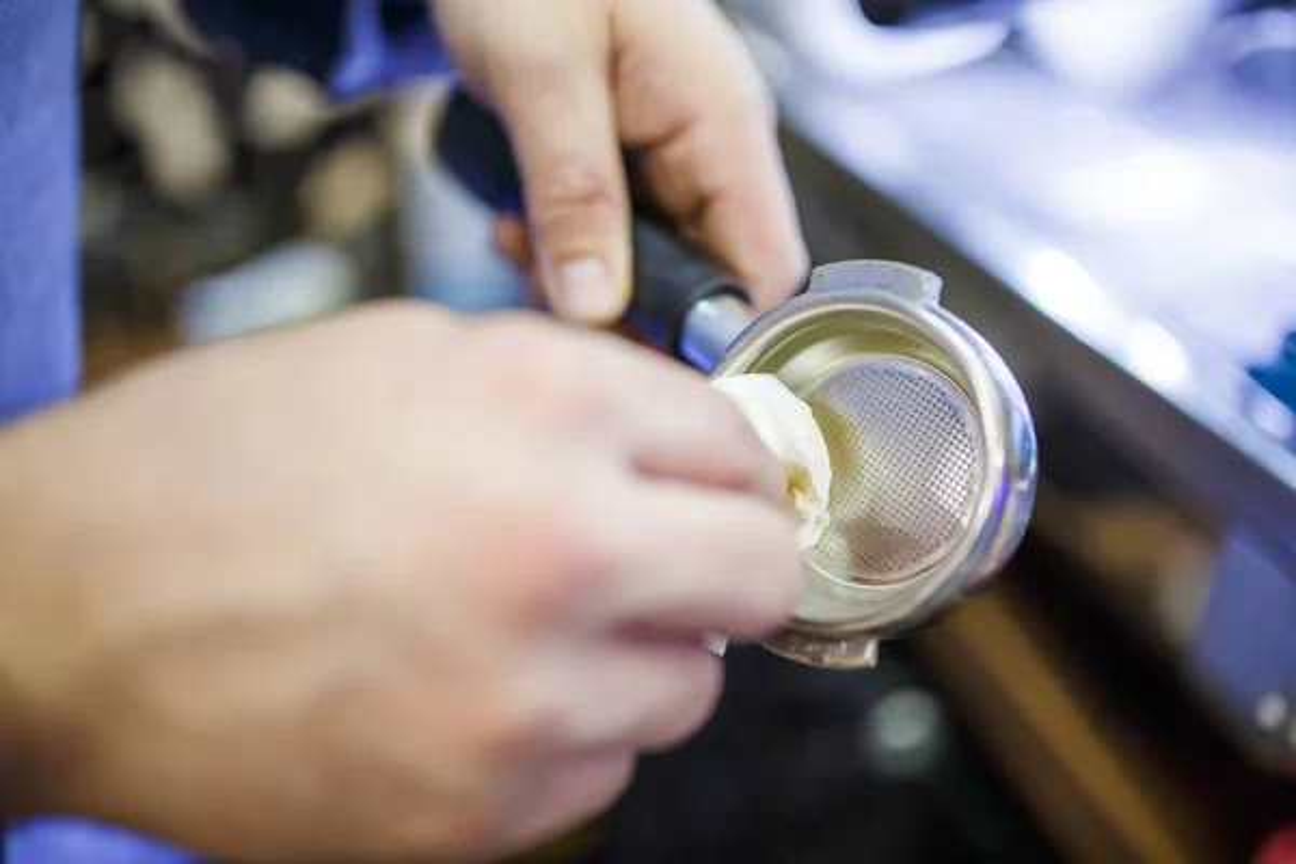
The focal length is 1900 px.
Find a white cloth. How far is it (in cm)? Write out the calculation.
Location: (789, 450)
Opposite edges: (722, 655), (774, 376)
Size in pixels = √((774 − 722)² + (655 − 376)²) = 284 px
Real size ≈ 5.5 cm
Distance from the camera = focal length × real size ÷ size in pixels = 1900 × 5.5 ÷ 284 = 36.8 cm
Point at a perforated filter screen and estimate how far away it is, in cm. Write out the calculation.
Location: (895, 467)
Opposite edges: (891, 584), (899, 357)
Size in pixels = √((899 − 891)² + (584 − 357)²) = 227 px
Real size ≈ 4.6 cm
Distance from the camera = focal length × real size ÷ size in pixels = 1900 × 4.6 ÷ 227 = 38.5 cm
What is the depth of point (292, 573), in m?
0.282
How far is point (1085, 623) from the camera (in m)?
0.619
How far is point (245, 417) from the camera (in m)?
0.288
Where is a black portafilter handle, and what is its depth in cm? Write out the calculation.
Location: (649, 232)
Opposite edges: (441, 124), (748, 301)
Size in pixels = √((748 − 441)² + (301 − 124)²) = 354 px
Real size ≈ 8.8 cm
Distance from the camera = focal length × real size ÷ size in pixels = 1900 × 8.8 ÷ 354 = 47.2 cm
